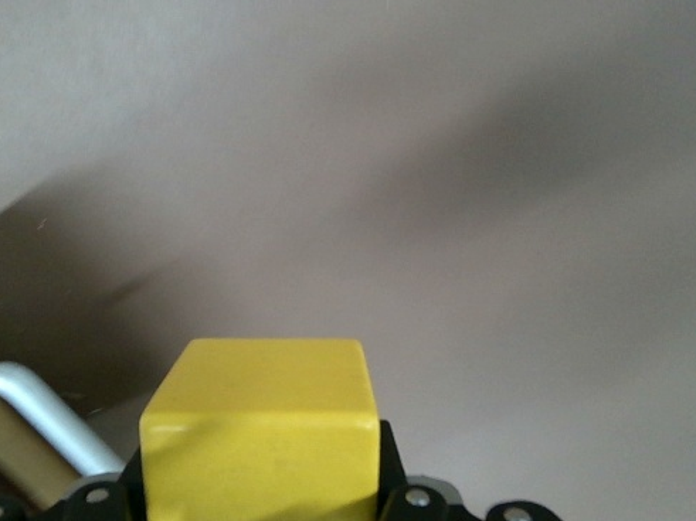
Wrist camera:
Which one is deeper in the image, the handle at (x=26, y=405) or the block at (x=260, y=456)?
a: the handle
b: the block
a
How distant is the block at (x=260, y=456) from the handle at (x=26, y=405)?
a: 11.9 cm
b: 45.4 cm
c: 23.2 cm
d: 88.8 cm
c
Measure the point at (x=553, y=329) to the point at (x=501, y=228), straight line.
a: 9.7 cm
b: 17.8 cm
a
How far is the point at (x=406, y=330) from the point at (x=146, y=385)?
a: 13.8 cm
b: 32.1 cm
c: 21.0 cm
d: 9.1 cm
c
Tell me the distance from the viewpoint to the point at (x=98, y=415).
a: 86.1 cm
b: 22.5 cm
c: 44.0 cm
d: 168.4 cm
c
